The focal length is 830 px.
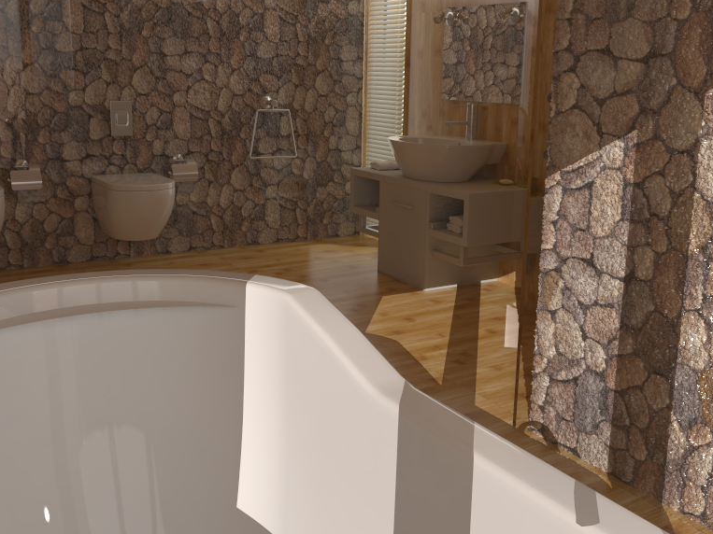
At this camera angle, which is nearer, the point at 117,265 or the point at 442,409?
the point at 442,409

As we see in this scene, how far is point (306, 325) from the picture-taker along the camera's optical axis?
5.38ft

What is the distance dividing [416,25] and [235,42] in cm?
111

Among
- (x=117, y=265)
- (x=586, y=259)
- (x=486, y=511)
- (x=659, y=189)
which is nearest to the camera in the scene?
(x=486, y=511)

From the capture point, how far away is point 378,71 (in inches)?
215

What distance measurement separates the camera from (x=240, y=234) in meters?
5.37

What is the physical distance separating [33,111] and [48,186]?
1.37 feet

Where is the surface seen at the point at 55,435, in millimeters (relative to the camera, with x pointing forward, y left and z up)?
(1768, 630, -353)

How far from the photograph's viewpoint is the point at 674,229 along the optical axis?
209 cm

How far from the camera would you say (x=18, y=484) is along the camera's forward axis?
1.70 m

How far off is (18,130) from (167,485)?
3.30m

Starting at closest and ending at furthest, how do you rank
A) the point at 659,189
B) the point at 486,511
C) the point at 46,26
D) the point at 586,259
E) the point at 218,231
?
1. the point at 486,511
2. the point at 659,189
3. the point at 586,259
4. the point at 46,26
5. the point at 218,231

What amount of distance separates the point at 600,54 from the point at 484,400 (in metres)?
1.30

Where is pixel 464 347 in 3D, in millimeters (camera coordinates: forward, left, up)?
(3515, -461, -343)

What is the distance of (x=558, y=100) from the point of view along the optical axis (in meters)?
2.39

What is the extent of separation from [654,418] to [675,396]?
0.10 m

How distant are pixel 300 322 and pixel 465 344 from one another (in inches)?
78.4

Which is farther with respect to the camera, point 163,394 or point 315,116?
point 315,116

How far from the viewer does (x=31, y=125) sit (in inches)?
181

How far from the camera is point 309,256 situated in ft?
17.0

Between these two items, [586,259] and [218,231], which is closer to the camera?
[586,259]

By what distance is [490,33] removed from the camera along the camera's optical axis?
4.47 metres

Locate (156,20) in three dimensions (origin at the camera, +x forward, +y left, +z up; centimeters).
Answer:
(481, 115, 143)
